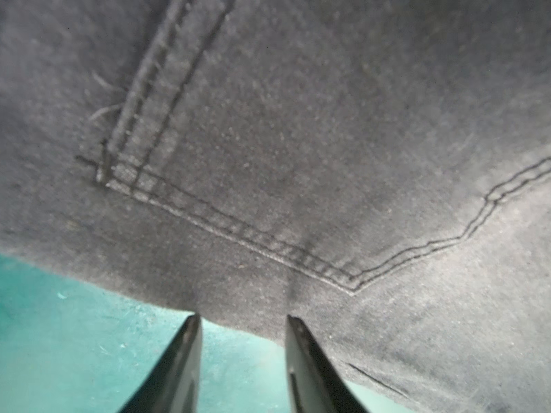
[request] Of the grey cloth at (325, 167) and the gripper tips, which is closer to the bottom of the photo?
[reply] the gripper tips
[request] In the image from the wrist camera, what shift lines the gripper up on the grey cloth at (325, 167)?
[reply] right 1.2 inches / up 2.4 inches
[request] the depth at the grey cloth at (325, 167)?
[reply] 3.5 inches
